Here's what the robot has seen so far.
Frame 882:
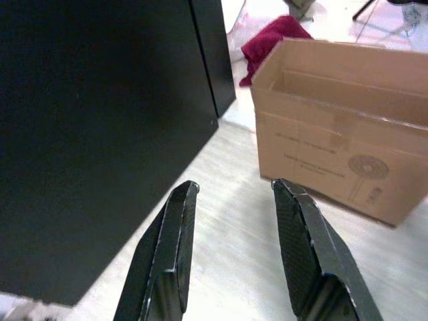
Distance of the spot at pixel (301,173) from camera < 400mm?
no
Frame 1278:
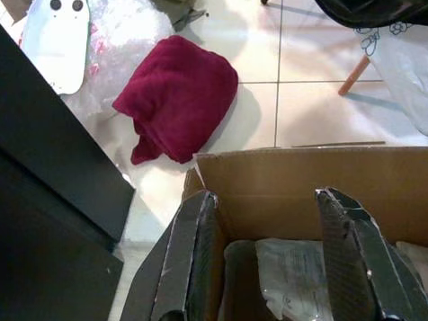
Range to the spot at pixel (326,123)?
937mm
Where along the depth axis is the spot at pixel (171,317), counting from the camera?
66mm
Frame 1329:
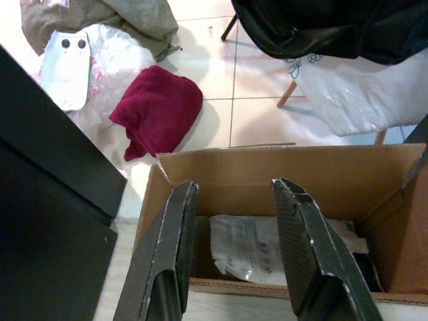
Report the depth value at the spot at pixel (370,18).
455mm
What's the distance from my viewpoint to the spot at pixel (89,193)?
704mm
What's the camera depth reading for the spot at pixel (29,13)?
969mm
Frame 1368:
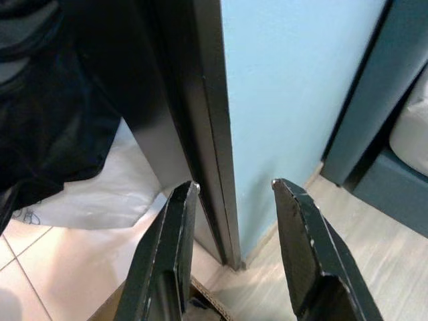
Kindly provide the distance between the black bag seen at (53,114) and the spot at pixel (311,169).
700mm
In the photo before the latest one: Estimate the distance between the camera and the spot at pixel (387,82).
574mm
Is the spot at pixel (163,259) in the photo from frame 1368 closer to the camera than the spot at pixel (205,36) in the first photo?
yes
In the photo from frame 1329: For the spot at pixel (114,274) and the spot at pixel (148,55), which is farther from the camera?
the spot at pixel (148,55)
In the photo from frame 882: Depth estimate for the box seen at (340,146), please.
592mm
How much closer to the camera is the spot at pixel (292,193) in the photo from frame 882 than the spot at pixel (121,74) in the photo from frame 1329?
809mm
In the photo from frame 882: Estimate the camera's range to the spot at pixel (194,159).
1026mm
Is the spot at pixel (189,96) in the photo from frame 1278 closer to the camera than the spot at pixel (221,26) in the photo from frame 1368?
no
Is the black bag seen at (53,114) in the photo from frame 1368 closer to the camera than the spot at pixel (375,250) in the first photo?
yes
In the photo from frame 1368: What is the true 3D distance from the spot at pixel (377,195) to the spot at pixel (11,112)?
910mm
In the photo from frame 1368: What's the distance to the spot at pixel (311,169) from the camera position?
841mm
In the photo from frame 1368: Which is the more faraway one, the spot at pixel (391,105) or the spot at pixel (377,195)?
the spot at pixel (377,195)
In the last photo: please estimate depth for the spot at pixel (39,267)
819mm
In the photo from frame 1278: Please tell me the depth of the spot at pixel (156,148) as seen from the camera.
957mm
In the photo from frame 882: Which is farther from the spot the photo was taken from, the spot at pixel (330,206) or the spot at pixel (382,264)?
the spot at pixel (330,206)
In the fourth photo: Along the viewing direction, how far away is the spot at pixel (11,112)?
375mm
